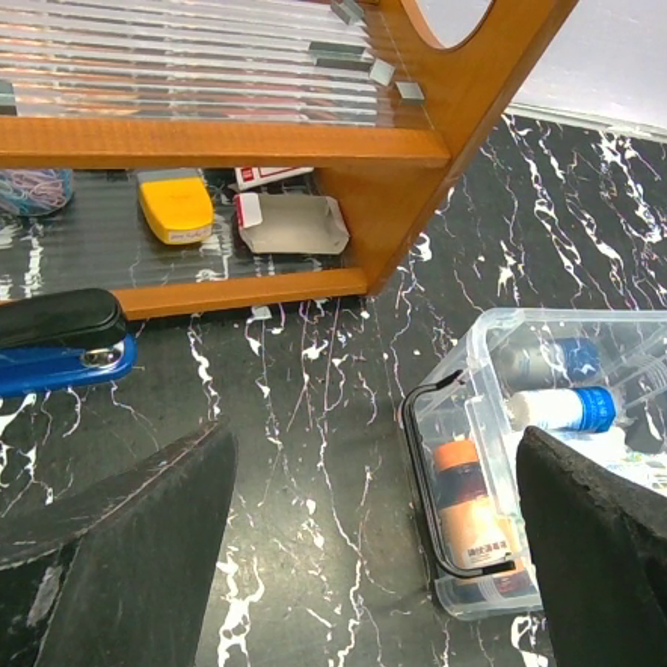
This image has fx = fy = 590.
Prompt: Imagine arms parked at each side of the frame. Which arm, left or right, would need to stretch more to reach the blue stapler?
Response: right

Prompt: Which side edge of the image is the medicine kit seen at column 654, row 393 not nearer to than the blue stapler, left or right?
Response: left

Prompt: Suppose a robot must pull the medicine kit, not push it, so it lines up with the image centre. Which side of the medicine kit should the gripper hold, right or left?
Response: left

